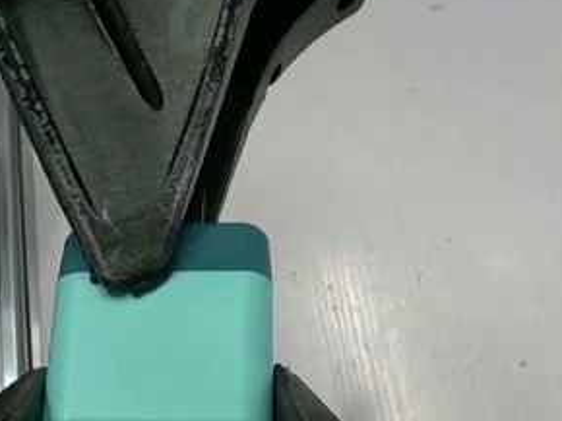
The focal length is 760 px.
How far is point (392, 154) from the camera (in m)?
0.506
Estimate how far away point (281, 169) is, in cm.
51.4
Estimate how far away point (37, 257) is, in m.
0.515
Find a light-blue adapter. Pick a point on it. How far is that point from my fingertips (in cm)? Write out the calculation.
Where the fingertips would meet: at (160, 387), depth ≈ 14.9 cm
Light-blue adapter: at (161, 373), depth ≈ 13.0 cm
Ahead = object depth - fingertip depth = 13.0 - 14.9 = -1.9 cm
Right of the fingertips ≈ 0.1 cm
Down from the fingertips ≈ -0.5 cm
Straight-line distance = √(ahead² + right² + down²) = √((-1.9)² + 0.1² + (-0.5)²) = 2.0 cm
